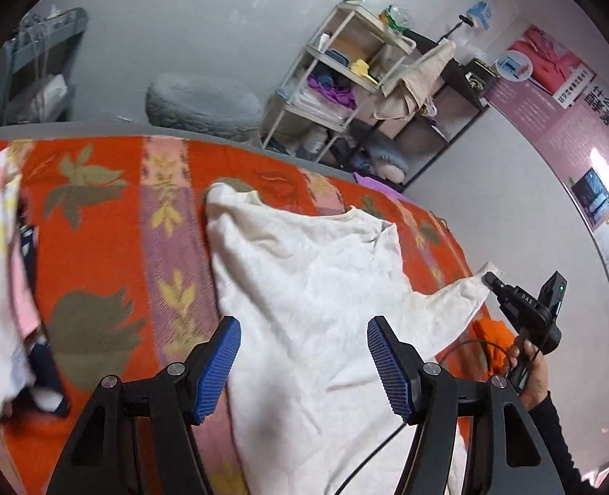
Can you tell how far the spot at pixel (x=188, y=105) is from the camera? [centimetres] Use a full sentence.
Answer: Looking through the camera, the spot at pixel (x=188, y=105) is about 45.2 cm away.
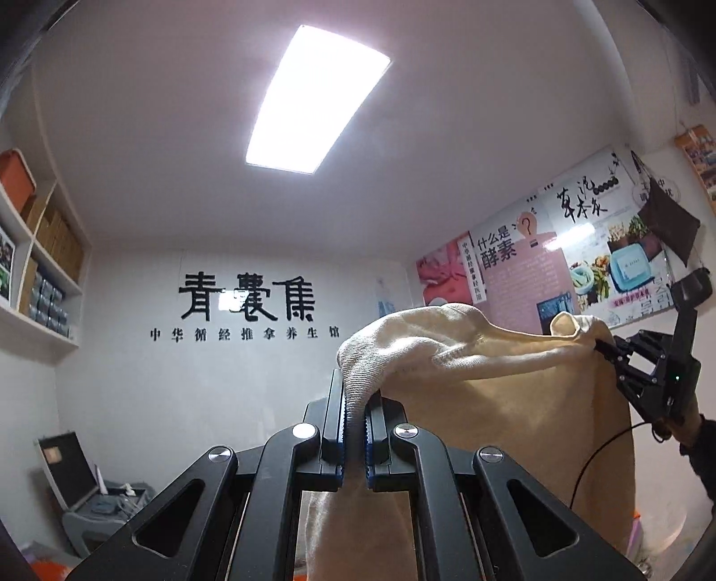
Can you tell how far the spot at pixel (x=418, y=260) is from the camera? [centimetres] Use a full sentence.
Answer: Looking through the camera, the spot at pixel (x=418, y=260) is about 199.0 cm away.
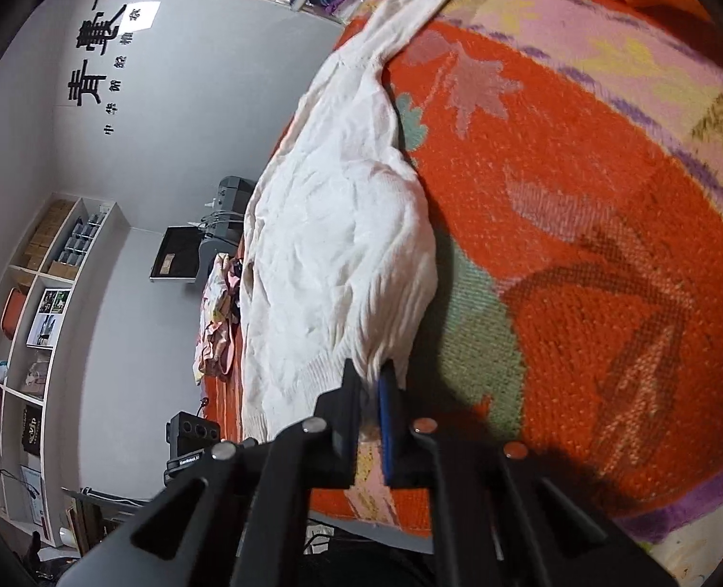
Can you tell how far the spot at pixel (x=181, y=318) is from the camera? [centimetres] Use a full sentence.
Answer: Looking through the camera, the spot at pixel (x=181, y=318) is about 136.8 cm away.
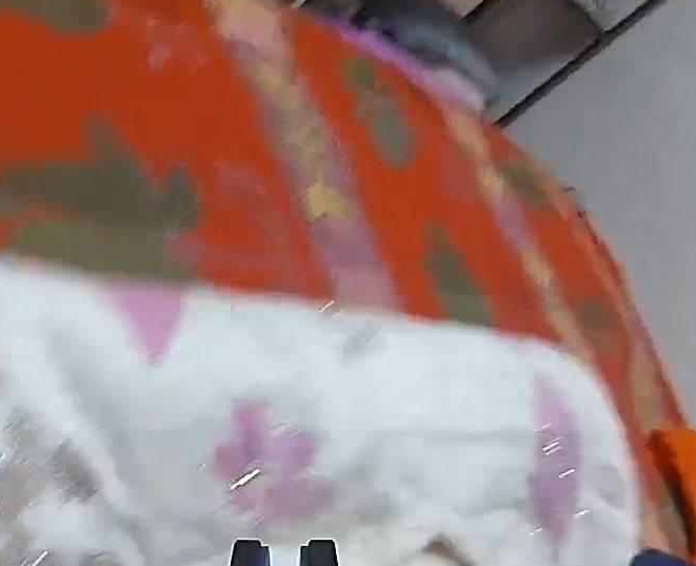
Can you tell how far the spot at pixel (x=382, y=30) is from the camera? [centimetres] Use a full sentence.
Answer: Looking through the camera, the spot at pixel (x=382, y=30) is about 122.6 cm away.
